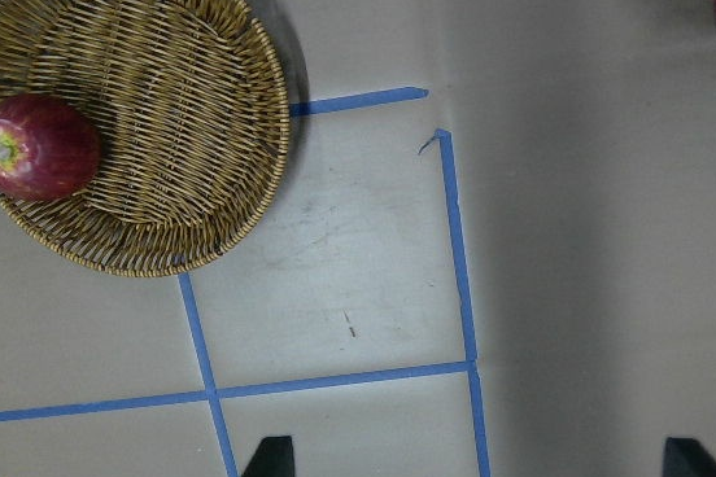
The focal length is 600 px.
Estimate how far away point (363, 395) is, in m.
0.537
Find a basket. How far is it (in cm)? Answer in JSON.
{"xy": [134, 33], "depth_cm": 45.7}
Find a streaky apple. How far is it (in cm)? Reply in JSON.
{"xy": [47, 140], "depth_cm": 41.9}
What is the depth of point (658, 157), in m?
0.477
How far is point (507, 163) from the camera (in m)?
0.482
